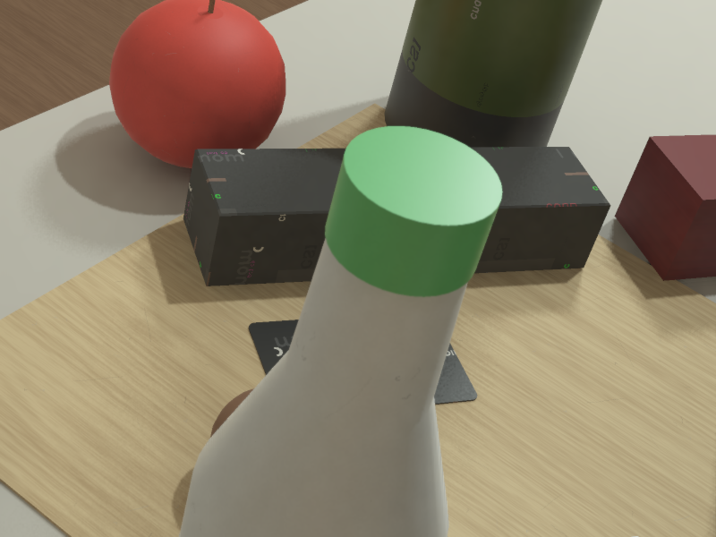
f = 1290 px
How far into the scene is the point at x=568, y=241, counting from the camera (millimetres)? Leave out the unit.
601
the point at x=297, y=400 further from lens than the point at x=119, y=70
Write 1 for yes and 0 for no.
0
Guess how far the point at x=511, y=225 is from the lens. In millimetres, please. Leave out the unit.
581
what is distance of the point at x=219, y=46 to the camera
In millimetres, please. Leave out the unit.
563
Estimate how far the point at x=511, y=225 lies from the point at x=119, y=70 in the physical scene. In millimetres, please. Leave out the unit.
189
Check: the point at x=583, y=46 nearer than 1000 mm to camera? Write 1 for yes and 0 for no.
1
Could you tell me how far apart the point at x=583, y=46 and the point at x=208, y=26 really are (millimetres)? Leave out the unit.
188
